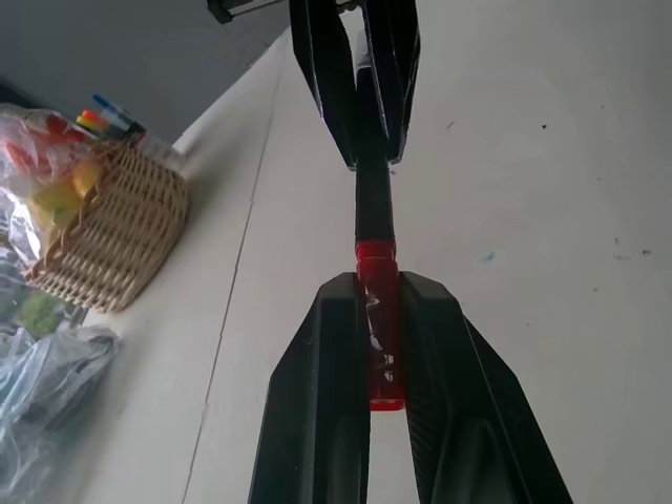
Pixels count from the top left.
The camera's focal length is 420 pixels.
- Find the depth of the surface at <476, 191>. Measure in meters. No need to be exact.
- 0.19 m
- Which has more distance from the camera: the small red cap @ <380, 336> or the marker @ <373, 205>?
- The marker
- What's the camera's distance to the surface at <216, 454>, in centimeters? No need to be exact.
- 23 cm
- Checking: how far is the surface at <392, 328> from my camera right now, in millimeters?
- 89 mm
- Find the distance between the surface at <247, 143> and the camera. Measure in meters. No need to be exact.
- 0.46 m
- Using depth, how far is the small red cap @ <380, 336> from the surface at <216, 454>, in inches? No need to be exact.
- 7 in
